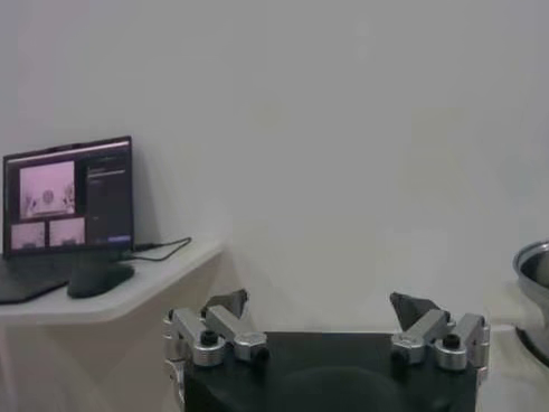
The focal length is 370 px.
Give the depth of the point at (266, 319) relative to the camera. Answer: 0.809m
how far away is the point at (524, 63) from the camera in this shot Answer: 0.602m
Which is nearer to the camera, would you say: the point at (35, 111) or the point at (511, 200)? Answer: the point at (511, 200)
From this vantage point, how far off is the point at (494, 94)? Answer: 0.622m
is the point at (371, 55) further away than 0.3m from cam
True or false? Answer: true
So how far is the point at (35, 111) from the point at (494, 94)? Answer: 1.009m
